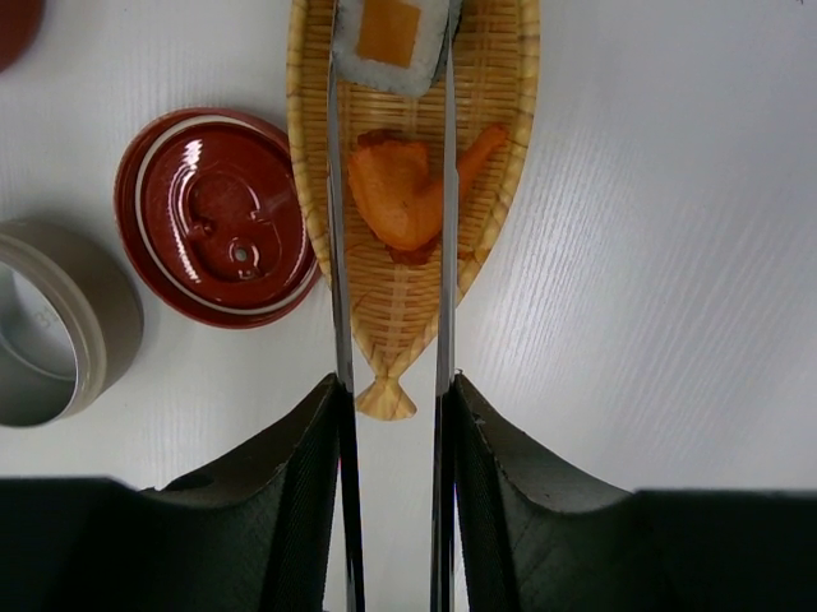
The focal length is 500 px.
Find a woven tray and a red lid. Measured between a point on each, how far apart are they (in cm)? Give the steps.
Woven tray: at (396, 298), depth ≈ 25.6 cm
Red lid: at (208, 213), depth ≈ 27.3 cm
Difference across the image ≈ 11.3 cm
Depth difference = 27.3 − 25.6 = 1.7 cm
Distance = √(difference across the image² + depth difference²) = √(11.3² + 1.7²) = 11.4 cm
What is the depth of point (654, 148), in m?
0.235
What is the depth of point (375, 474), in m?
0.333
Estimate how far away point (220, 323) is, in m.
0.285
